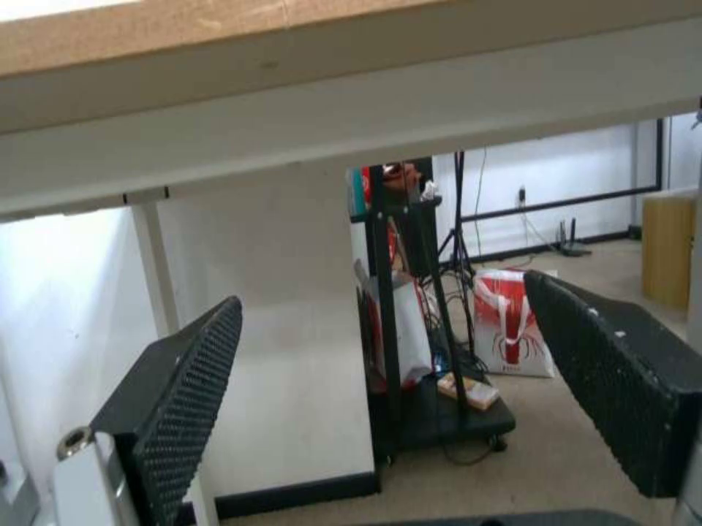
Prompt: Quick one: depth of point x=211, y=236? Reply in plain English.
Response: The camera is 88.3 cm from point x=211, y=236.

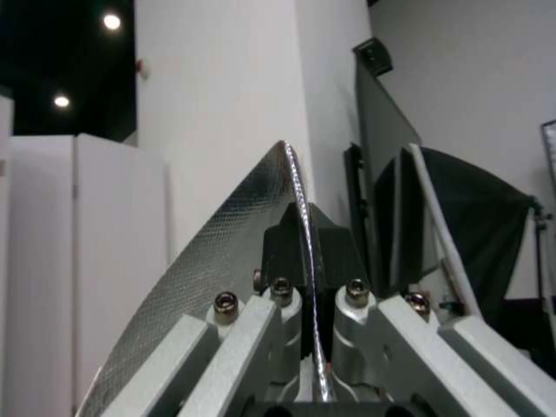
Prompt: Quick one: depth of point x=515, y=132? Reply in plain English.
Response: The camera is 229.1 cm from point x=515, y=132.

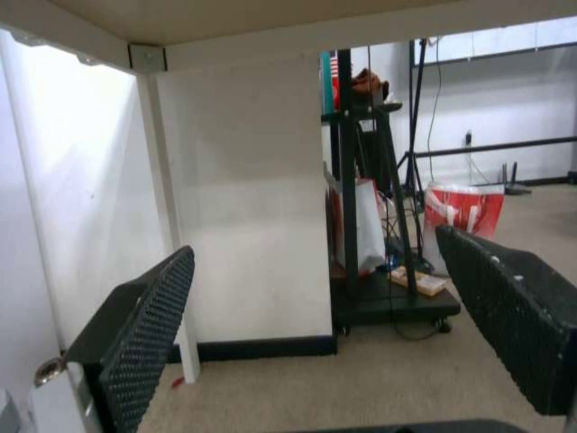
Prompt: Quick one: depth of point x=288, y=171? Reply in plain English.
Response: The camera is 86.6 cm from point x=288, y=171.

